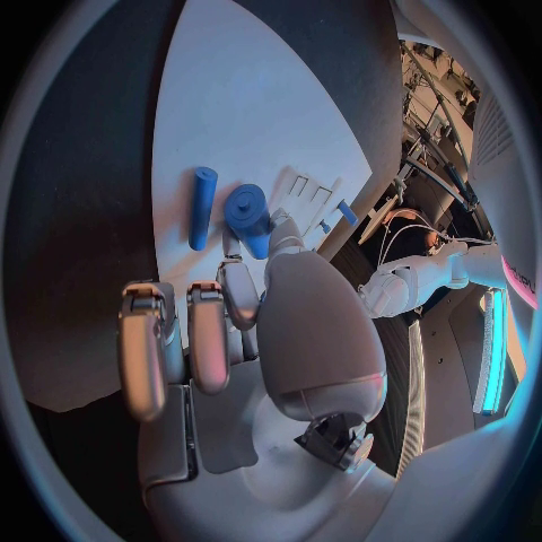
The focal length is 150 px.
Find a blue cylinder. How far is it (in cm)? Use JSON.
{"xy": [206, 180], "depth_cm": 7.8}
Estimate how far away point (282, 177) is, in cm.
13.6
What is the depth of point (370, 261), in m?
2.163
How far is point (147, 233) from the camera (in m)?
0.089
